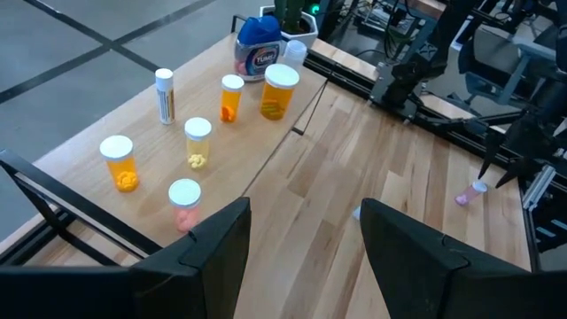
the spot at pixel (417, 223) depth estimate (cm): 8.1
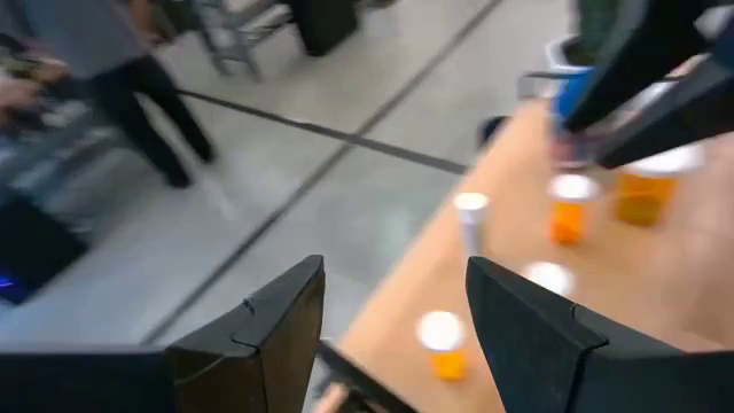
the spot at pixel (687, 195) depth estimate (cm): 31.9
